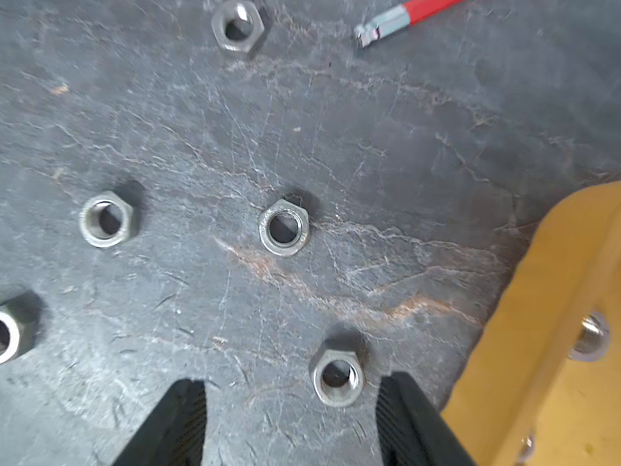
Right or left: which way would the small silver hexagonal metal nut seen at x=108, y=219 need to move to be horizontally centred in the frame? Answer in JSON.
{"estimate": "right"}
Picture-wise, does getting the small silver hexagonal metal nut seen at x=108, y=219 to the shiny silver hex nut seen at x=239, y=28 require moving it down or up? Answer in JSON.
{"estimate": "up"}
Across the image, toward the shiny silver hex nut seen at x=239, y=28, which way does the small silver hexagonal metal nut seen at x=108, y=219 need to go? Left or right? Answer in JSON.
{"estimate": "right"}
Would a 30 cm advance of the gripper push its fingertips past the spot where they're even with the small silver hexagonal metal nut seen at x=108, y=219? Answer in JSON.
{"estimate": true}
